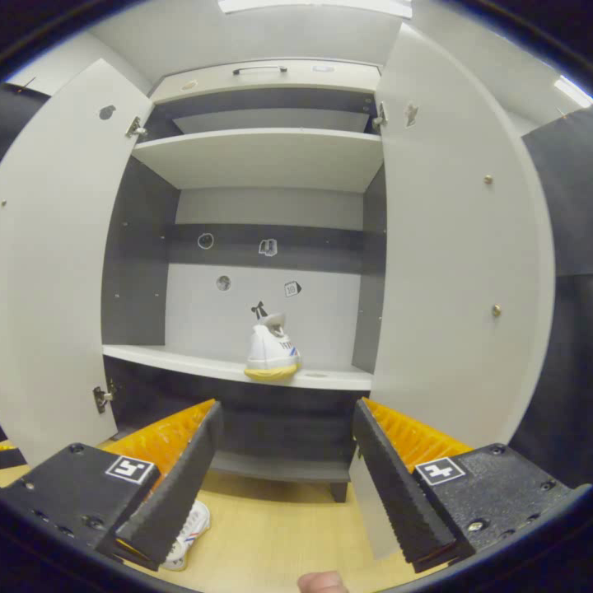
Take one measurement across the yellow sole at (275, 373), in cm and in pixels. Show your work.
True size: about 6.1 cm
Opposite edges: (247, 376), (296, 371)
Size in the image = sqrt((296 - 247)^2 + (376 - 371)^2) = 49 px
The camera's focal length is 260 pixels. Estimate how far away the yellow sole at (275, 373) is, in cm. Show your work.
Distance from the camera = focal length * true size / size in the image = 260 * 6.1 / 49 = 32.4 cm
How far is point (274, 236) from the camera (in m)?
0.630
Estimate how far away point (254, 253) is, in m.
0.636
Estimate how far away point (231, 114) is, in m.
0.488
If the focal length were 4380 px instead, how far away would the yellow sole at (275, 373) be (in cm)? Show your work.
Distance from the camera = focal length * true size / size in the image = 4380 * 6.1 / 49 = 545.3 cm
